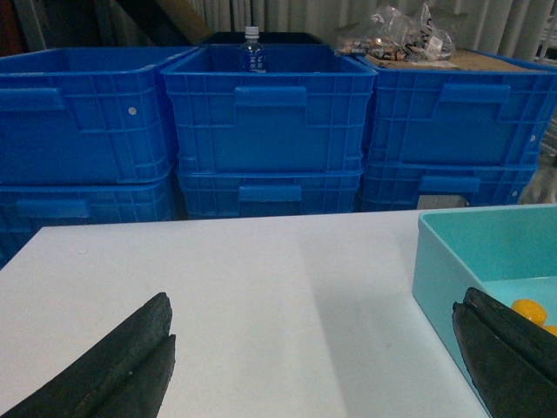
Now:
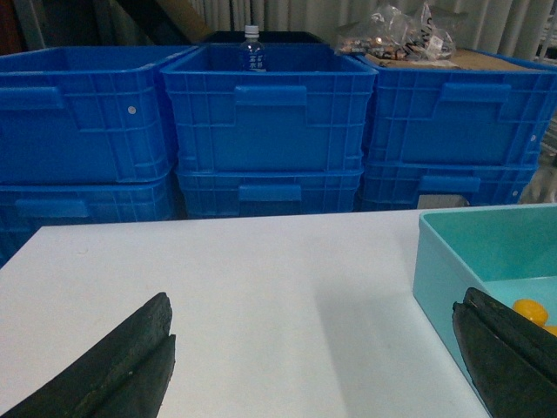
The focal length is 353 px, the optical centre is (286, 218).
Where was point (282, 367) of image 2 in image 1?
[282, 366]
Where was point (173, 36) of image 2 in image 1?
[174, 37]
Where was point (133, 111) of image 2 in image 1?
[134, 112]
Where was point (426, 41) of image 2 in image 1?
[426, 42]
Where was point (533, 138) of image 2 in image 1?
[532, 138]
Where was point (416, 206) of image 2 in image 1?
[416, 207]
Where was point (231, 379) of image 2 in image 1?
[231, 378]
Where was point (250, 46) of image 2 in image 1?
[250, 47]
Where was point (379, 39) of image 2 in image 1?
[378, 40]
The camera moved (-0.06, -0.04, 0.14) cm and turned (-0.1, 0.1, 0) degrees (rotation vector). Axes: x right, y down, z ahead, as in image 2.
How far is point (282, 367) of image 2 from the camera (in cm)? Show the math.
Same point in image 1: (282, 366)
Lens distortion: small
Without the rotation = (282, 366) rotated by (0.1, -0.1, 0) degrees = (281, 365)
Disparity in y = 365 - 367 = -2 px, too small to triangulate
Estimated depth: about 32.3 cm
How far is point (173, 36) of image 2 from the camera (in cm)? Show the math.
Same point in image 1: (174, 37)
Lens distortion: small
Without the rotation = (174, 37) rotated by (0.1, -0.1, 0) degrees = (173, 36)
Disparity in x = 173 - 173 = 0 px, too small to triangulate
Estimated depth: about 120.6 cm
